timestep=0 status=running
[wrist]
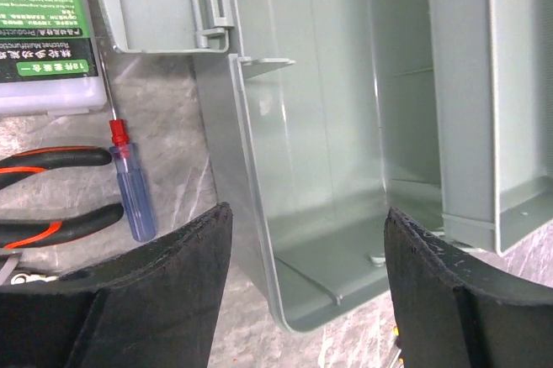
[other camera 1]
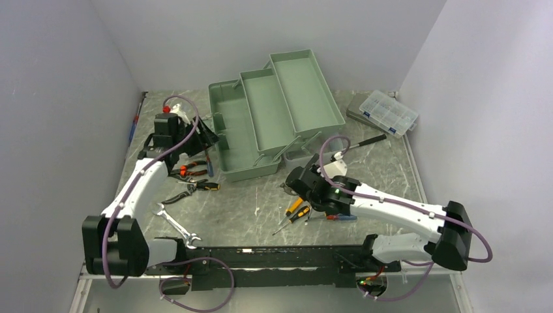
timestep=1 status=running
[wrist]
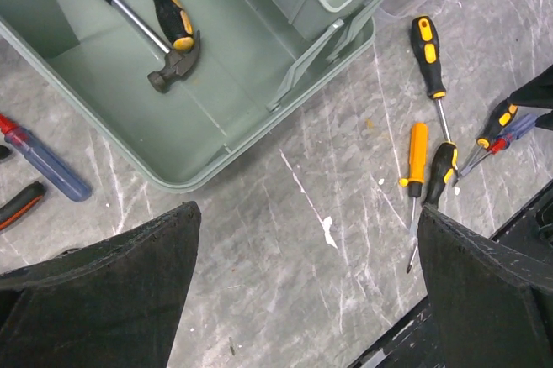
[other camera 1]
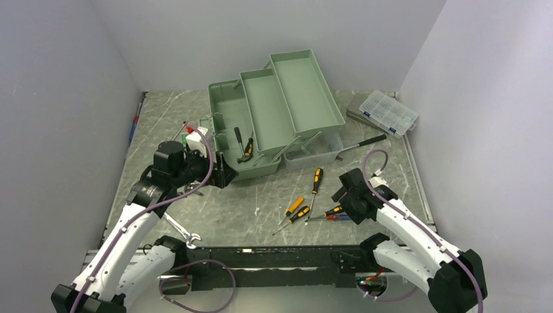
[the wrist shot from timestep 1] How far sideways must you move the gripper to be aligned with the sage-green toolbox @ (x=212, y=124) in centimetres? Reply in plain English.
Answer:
It comes to 9.9 cm left.
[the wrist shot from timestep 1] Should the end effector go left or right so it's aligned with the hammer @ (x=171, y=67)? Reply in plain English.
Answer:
Left.
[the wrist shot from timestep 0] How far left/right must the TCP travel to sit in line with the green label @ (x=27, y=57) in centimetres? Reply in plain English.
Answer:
It's 14.8 cm left.
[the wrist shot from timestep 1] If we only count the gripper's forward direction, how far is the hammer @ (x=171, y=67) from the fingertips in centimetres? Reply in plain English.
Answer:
Approx. 18.7 cm.
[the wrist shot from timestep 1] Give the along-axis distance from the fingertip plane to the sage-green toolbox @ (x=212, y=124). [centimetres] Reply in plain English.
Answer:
16.3 cm forward.
